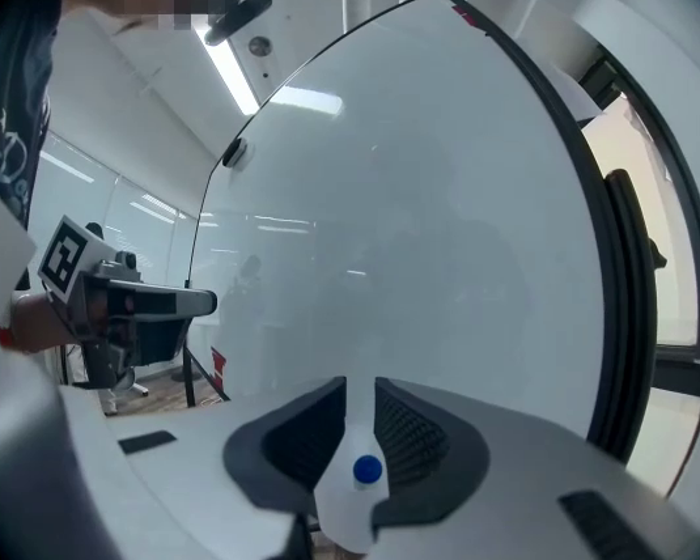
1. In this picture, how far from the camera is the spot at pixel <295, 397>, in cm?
The depth is 7.7 cm.
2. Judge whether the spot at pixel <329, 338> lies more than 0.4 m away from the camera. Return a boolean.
False
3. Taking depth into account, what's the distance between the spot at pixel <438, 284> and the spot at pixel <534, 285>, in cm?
roughly 7.0 cm
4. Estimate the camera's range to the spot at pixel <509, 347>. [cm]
10.9 cm.
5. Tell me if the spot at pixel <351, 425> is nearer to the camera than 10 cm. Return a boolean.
False
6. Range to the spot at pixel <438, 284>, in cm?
Approximately 14.7 cm.
